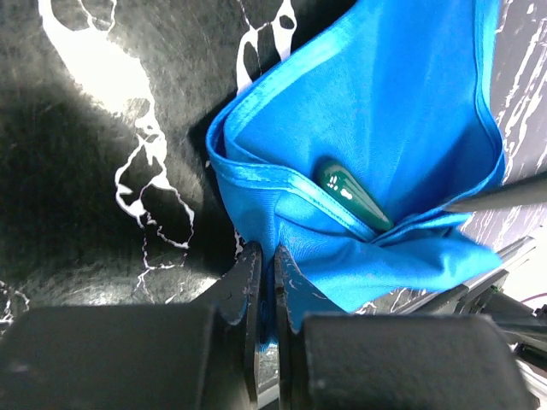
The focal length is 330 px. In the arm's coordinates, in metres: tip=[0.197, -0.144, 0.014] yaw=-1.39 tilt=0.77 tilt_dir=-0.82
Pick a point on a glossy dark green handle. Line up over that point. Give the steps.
Glossy dark green handle: at (333, 177)
Going straight down, the gripper lands at: (259, 242)
Offset right in the picture ≈ 0.039 m
Offset up in the picture ≈ 0.025 m
Picture right, in the arm's axes = (cos(yaw), sin(yaw)) = (cos(-1.39), sin(-1.39)) = (0.180, -0.984)
Picture up, in the arm's axes = (-sin(yaw), cos(yaw)) = (0.984, 0.180)
Move = offset right × picture right + offset up × picture up = 0.039 × (0.180, -0.984) + 0.025 × (0.984, 0.180) = (0.032, -0.034) m
Goal = tip + move = (0.197, -0.144) + (0.032, -0.034) = (0.229, -0.178) m
Length of the move = √(0.032² + (-0.034)²) = 0.047 m
Lined up already (within 0.02 m)? 0.047 ≥ 0.02, so no
